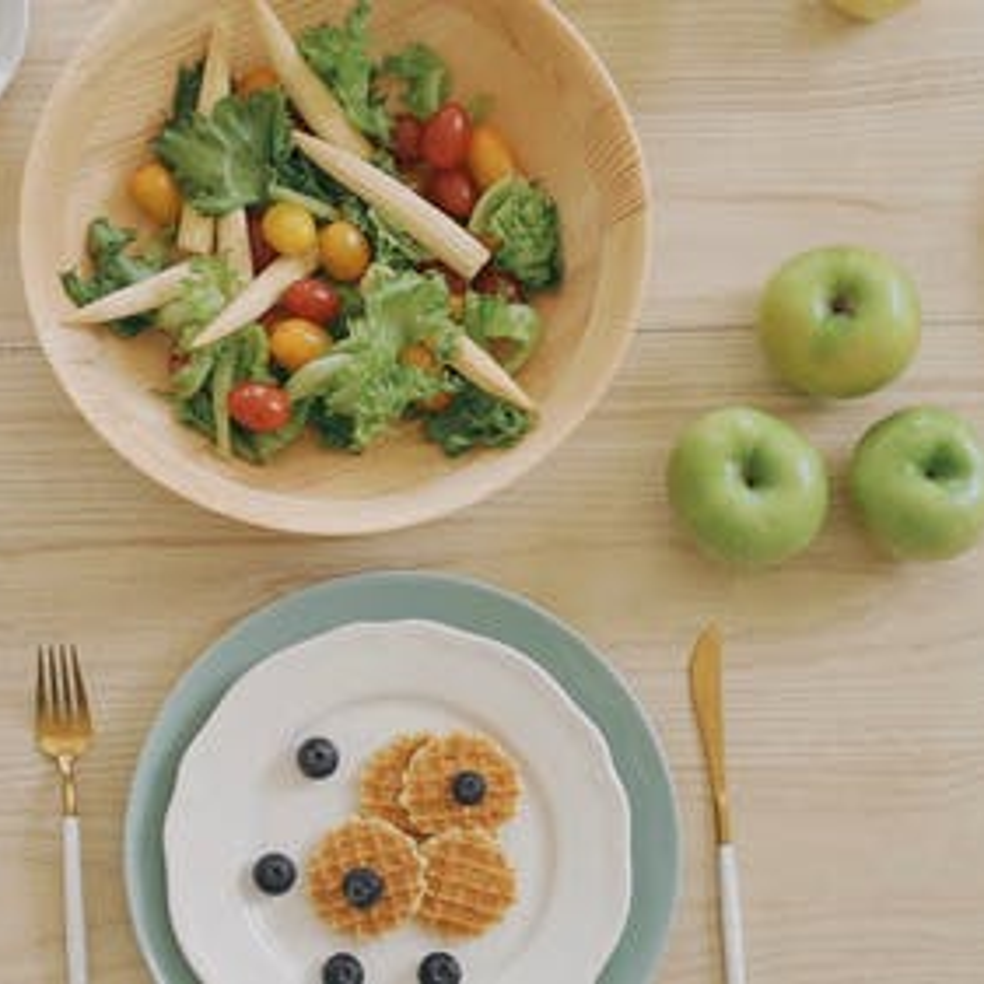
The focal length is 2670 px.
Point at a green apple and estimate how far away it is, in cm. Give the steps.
Position in the image: (838, 320)
Edge pixels: (758, 327), (919, 316)
Size in pixels = sqrt((919 - 758)^2 + (327 - 316)^2) = 161 px
Physical size ≈ 7.4 cm
Distance = focal length * physical size / size in pixels = 2670 * 7.4 / 161 = 122.7 cm
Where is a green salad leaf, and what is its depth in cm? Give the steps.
Position in the image: (379, 362)
Edge pixels: (330, 442), (432, 274)
Size in pixels = sqrt((432 - 330)^2 + (442 - 274)^2) = 197 px
Physical size ≈ 8.8 cm
Distance = focal length * physical size / size in pixels = 2670 * 8.8 / 197 = 119.3 cm
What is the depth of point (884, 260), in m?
1.246
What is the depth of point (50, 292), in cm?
120.3
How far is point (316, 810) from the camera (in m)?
1.222
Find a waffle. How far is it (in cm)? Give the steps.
Position in the image: (446, 772)
Edge pixels: (400, 793), (516, 775)
Size in pixels = sqrt((516 - 400)^2 + (793 - 775)^2) = 117 px
Physical size ≈ 5.3 cm
Distance = focal length * physical size / size in pixels = 2670 * 5.3 / 117 = 120.9 cm
